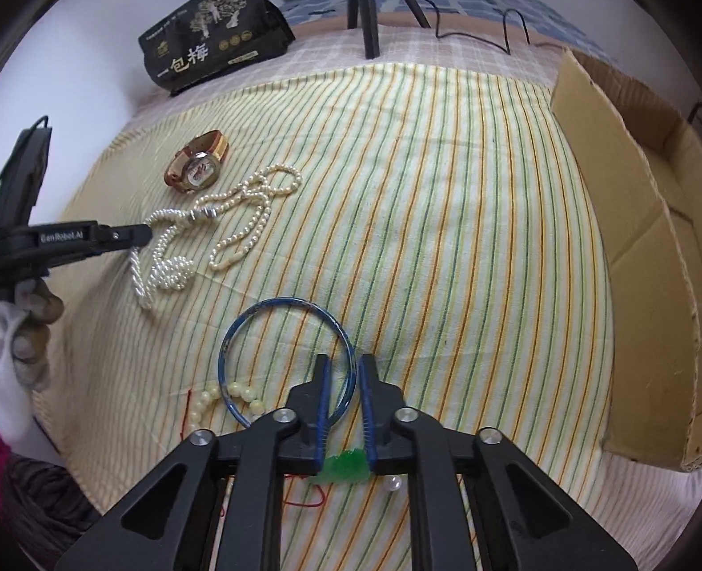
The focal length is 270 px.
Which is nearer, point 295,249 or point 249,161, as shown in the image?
point 295,249

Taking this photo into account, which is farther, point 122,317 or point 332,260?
point 122,317

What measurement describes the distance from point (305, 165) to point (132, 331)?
17.4cm

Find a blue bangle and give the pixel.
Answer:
(286, 352)

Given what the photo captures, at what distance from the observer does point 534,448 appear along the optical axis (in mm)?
87

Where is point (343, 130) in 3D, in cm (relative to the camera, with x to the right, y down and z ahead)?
(-0.5, -10.7, 16.9)

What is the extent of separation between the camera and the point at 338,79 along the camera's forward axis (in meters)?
0.197

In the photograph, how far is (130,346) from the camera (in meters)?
0.151

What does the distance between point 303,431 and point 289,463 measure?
0.012 m

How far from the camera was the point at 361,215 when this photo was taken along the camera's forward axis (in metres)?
0.141

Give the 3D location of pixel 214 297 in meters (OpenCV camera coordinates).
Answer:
(-0.079, 0.006, 0.144)

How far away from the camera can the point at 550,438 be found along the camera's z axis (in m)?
0.087

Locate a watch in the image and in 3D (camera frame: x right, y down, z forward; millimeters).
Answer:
(197, 168), at (-116, -90, 171)

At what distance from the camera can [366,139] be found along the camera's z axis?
0.529ft

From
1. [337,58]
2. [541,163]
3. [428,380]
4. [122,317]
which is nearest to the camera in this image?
[428,380]

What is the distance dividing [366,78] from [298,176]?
0.410 feet

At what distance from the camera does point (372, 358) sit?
4.36 inches

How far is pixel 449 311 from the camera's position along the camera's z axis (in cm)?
11.6

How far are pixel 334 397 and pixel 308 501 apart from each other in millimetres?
57
